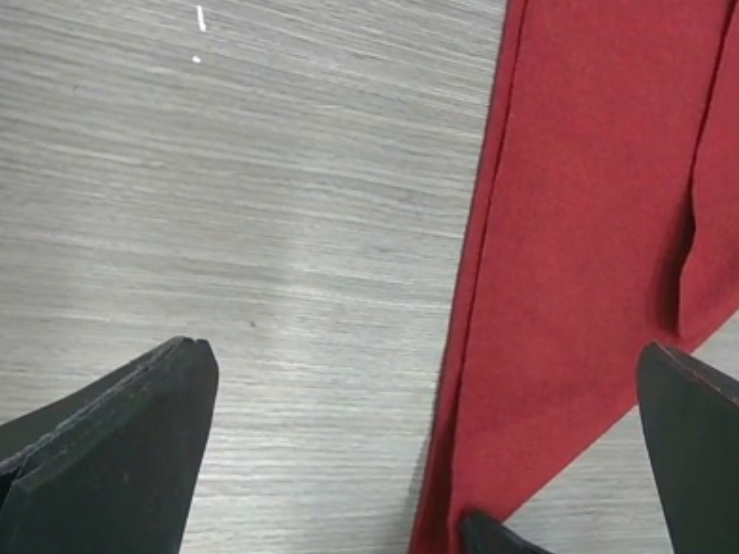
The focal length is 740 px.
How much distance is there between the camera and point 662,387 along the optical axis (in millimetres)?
129

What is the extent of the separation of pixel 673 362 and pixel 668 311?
0.310 metres

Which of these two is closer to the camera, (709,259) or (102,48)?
(102,48)

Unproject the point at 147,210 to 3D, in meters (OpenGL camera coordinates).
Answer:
(-0.091, 0.028, -0.317)

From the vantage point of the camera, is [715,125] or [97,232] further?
[715,125]

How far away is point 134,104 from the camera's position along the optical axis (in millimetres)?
314

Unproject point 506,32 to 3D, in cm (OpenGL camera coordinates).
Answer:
(7.0, 12.4, -37.0)

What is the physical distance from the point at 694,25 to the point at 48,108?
1.126 feet

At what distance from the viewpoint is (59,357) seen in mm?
308

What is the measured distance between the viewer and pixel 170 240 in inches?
12.61

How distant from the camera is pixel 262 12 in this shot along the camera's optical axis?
1.085 ft

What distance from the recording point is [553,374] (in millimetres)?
382

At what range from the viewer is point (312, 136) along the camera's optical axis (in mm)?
340

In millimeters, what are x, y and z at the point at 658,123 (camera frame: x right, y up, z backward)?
(164, 87, -404)

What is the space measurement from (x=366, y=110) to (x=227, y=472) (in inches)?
6.89

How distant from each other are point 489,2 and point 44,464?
337mm

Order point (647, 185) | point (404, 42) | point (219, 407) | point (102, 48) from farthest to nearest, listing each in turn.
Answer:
point (647, 185), point (404, 42), point (219, 407), point (102, 48)

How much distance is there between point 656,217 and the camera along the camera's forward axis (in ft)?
1.330

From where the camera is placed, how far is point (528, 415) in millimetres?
375

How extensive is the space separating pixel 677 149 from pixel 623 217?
0.056 meters

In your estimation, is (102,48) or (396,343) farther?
(396,343)

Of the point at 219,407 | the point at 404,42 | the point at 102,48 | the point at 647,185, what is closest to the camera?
the point at 102,48

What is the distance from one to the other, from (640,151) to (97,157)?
0.277m
